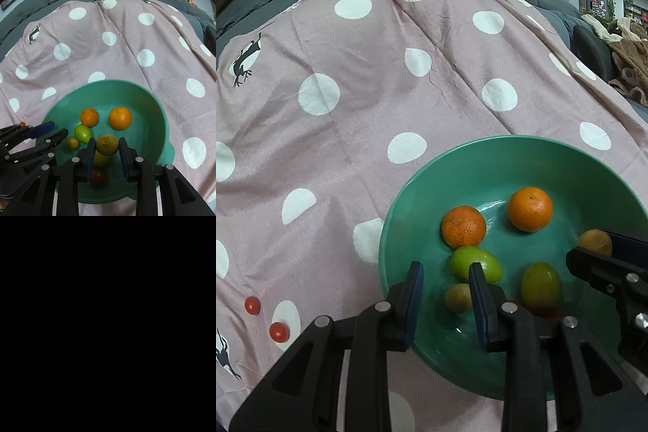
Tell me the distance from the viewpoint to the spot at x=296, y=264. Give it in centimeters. 23.3 cm
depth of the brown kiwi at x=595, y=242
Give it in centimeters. 9.2 cm
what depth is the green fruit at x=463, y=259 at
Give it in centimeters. 16.1 cm
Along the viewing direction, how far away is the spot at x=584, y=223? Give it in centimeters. 17.0 cm
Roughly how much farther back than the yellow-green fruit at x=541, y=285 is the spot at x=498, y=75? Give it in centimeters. 16.8 cm
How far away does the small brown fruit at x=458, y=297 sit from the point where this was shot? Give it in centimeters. 14.5 cm
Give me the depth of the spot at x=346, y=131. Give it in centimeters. 29.2 cm
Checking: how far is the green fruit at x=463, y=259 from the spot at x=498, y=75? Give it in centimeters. 34.4 cm
